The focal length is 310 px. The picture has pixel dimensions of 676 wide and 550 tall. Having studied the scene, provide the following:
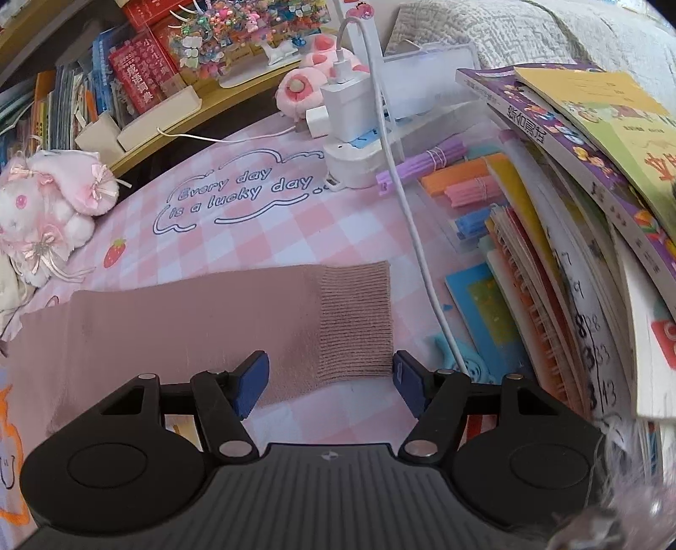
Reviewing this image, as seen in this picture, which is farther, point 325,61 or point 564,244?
point 325,61

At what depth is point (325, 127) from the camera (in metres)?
0.278

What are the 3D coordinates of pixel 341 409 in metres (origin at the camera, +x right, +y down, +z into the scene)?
(0.007, 0.065, 0.153)

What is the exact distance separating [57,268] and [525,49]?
2.843 feet

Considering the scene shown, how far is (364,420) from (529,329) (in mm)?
92

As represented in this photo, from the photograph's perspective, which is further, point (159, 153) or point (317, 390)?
point (159, 153)

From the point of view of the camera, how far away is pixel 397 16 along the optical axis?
513 millimetres

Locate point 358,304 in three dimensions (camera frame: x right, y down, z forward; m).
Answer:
(0.018, 0.013, 0.180)

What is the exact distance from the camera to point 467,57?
0.179 metres

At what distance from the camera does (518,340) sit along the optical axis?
0.461 ft

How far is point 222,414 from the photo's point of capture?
69 mm

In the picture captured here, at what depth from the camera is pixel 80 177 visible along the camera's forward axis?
0.936ft

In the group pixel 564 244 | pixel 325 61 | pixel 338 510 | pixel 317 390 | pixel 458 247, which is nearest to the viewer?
pixel 338 510

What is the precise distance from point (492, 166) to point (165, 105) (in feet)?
1.279

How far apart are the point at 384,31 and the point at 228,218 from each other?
60.8 centimetres

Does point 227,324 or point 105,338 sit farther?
point 105,338

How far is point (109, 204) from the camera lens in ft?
1.066

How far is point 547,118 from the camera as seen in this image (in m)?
0.117

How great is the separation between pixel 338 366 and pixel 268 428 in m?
0.052

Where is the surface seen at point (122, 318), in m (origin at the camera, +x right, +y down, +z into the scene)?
(-0.180, 0.032, 0.234)

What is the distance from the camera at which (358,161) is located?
21.2 centimetres

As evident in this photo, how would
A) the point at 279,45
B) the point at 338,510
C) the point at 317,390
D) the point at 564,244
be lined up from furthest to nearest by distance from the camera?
1. the point at 279,45
2. the point at 317,390
3. the point at 564,244
4. the point at 338,510

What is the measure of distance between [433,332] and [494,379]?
4.2 cm
